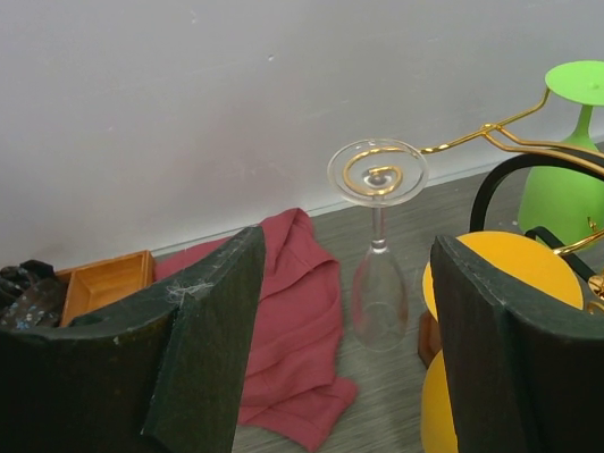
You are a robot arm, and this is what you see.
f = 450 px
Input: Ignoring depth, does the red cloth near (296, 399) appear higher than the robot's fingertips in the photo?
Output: no
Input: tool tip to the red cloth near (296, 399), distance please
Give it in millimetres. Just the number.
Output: 354
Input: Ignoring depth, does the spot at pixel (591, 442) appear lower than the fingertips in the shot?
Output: yes
